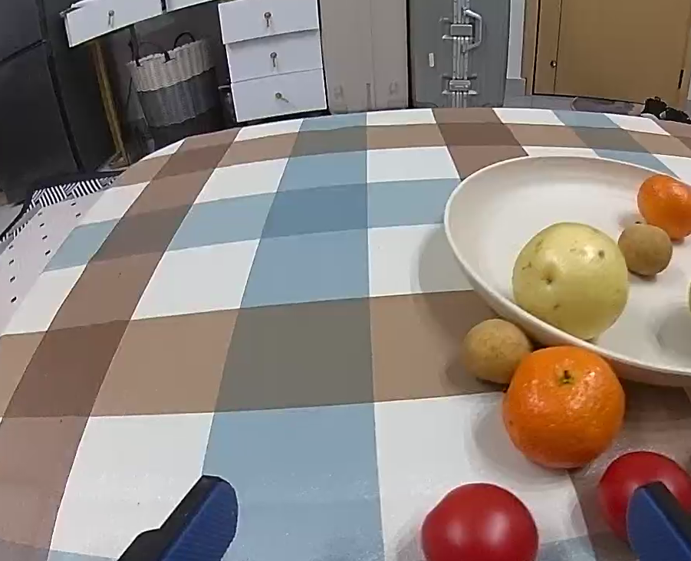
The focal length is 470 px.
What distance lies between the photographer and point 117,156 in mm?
2404

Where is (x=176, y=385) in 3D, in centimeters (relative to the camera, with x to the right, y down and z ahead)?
(-9.3, 5.3, 24.2)

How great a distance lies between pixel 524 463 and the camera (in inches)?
7.02

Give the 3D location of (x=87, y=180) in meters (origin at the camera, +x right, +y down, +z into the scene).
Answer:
(-1.412, -0.574, 2.248)

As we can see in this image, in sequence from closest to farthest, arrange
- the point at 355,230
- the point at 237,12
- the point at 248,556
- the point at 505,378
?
1. the point at 248,556
2. the point at 505,378
3. the point at 355,230
4. the point at 237,12

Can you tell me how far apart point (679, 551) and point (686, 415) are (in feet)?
0.498

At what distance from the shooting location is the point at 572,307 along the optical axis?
0.635ft

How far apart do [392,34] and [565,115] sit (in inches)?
68.86

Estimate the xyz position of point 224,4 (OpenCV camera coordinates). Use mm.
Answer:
(-618, -1299, 1902)

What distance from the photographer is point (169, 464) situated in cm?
20.0

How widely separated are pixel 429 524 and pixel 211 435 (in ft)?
0.387

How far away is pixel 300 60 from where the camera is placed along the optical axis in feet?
6.868

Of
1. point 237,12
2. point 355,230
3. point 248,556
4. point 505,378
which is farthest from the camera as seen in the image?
point 237,12

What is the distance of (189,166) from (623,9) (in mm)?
2972

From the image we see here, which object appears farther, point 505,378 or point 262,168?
point 262,168

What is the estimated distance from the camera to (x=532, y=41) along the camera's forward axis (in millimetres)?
2434

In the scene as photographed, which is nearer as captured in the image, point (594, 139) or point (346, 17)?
point (594, 139)

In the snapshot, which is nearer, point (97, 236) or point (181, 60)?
point (97, 236)

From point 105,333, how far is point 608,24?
312.6cm

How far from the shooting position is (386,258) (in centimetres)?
31.1

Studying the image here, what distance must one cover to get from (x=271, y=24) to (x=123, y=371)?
214.6 cm

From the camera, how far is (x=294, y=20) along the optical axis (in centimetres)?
197.0

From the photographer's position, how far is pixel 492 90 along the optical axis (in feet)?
6.931
